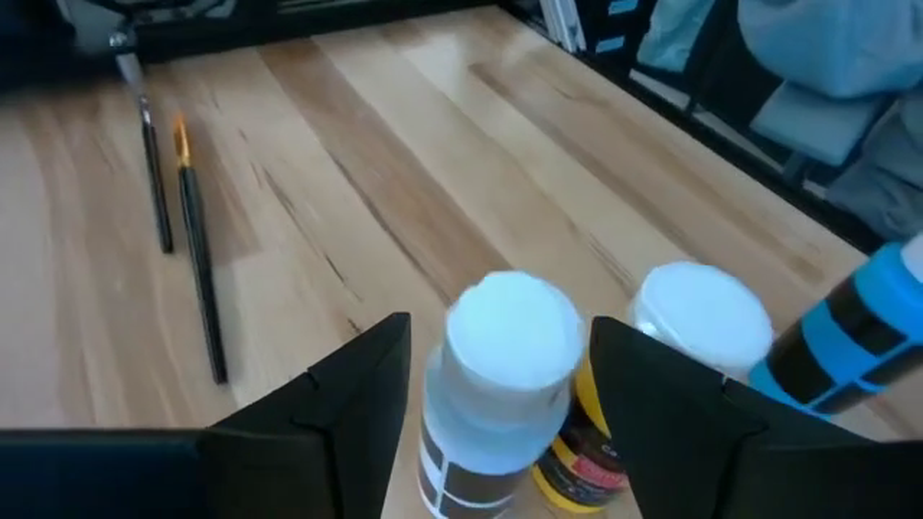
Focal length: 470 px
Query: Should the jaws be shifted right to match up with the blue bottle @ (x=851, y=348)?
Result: yes
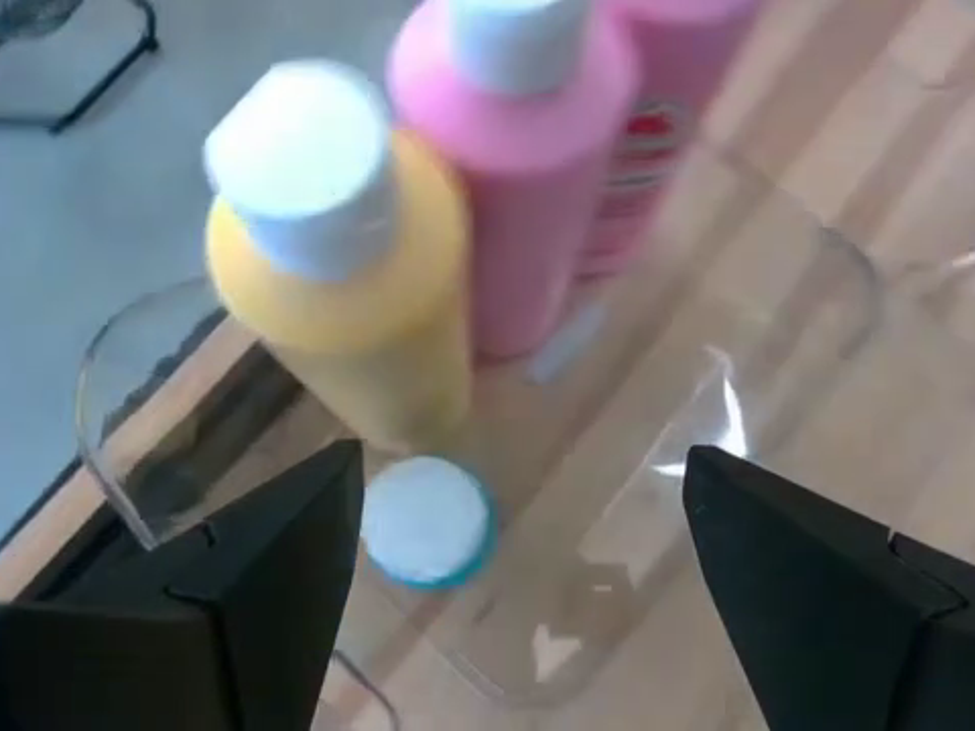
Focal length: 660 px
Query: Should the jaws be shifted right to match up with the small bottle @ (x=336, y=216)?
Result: no
